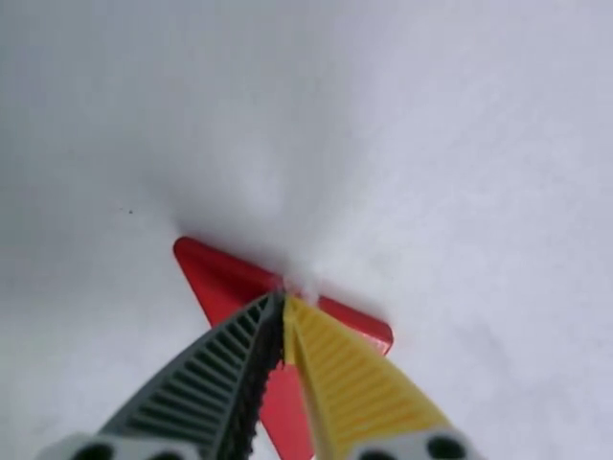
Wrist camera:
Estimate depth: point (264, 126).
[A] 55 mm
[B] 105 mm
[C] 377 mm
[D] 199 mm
B
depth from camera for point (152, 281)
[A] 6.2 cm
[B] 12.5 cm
B
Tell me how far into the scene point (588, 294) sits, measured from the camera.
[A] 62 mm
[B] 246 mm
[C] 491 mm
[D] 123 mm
D
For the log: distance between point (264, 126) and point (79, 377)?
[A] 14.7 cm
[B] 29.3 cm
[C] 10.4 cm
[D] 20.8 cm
C
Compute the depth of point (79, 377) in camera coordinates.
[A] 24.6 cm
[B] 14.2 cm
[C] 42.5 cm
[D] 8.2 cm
B
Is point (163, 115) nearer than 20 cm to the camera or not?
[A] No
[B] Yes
B
